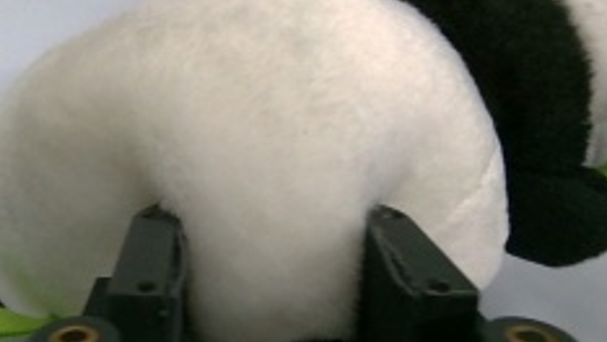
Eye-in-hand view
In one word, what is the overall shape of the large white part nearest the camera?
Rounded
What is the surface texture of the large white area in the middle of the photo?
Fuzzy, with short fur
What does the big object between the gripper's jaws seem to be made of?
It seems to be made of soft plush fabric.
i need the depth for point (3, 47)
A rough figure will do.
The distance between the lens and point (3, 47) is 22 cm.
